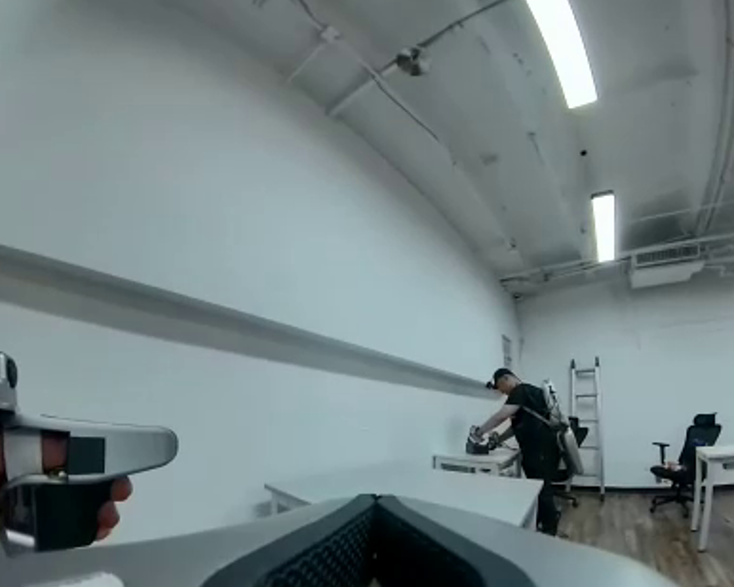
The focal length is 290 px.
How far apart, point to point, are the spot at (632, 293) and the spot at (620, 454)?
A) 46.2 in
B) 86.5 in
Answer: B
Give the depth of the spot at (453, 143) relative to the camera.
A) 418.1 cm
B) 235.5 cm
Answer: B
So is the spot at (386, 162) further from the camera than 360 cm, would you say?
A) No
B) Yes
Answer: A
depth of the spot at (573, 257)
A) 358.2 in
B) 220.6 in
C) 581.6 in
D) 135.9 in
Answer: D
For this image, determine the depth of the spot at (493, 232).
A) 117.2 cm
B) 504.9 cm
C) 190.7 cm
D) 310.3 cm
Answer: D
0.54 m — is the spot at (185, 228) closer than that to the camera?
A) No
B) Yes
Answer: A
